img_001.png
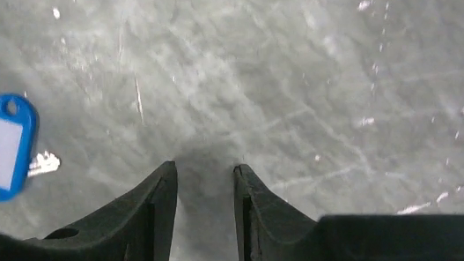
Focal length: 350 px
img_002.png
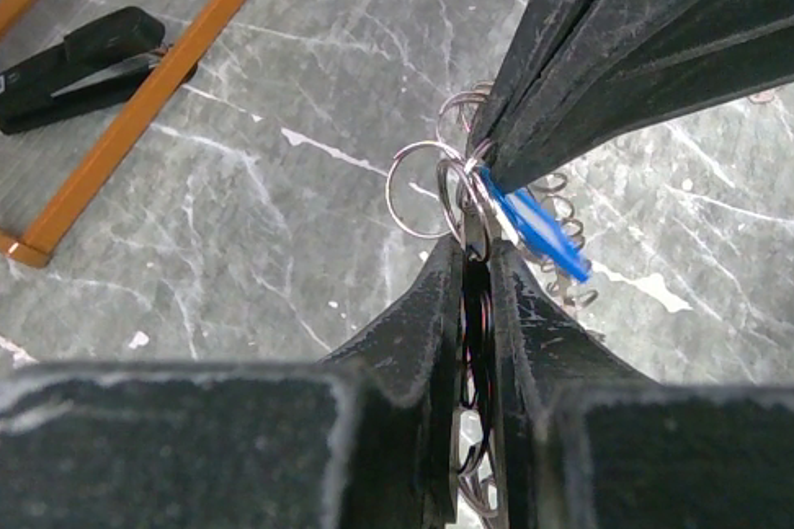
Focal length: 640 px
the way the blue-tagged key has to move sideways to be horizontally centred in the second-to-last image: right.
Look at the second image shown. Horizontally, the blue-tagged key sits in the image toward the right.
